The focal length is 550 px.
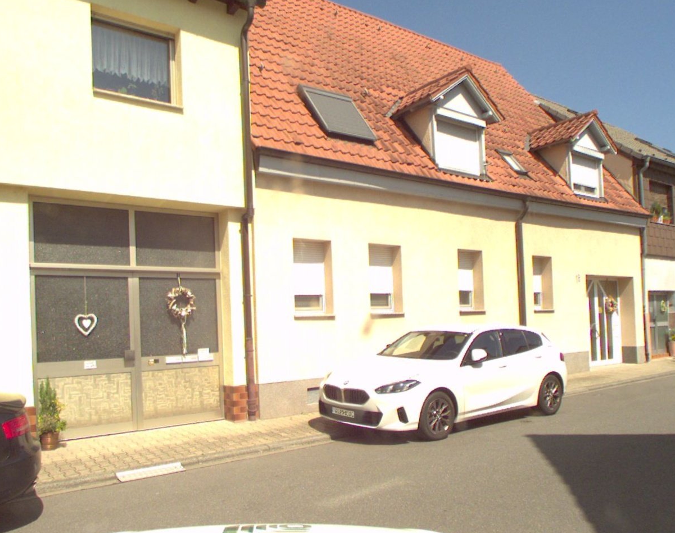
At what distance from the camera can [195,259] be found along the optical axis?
916cm

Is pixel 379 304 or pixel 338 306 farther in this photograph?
pixel 379 304

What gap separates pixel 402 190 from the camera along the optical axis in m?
10.8

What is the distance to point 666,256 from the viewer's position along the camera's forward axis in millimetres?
18640

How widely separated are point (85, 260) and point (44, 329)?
3.62ft

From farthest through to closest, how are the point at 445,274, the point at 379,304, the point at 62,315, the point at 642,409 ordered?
the point at 445,274, the point at 379,304, the point at 642,409, the point at 62,315

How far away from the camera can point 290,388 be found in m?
8.82

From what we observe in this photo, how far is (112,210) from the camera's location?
24.8ft

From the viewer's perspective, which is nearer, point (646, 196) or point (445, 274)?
point (445, 274)

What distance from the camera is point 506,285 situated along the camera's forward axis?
13.0 m

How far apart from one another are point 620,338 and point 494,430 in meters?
11.1

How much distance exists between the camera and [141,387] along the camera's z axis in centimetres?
754

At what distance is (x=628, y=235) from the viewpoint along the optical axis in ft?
55.4

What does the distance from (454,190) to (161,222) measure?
622 cm

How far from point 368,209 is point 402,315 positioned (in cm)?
210

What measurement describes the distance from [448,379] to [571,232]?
894cm

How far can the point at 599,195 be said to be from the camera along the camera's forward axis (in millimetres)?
16204

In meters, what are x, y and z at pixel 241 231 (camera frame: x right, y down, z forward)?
(-1.57, -0.54, 8.61)

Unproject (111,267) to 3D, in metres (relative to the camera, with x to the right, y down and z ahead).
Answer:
(-3.25, 0.00, 7.41)

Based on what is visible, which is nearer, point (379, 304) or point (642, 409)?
point (642, 409)

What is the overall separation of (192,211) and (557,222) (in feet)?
32.1

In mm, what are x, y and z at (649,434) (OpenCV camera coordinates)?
(3694, 2030, 7028)

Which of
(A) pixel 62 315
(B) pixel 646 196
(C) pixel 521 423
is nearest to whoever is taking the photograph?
(A) pixel 62 315
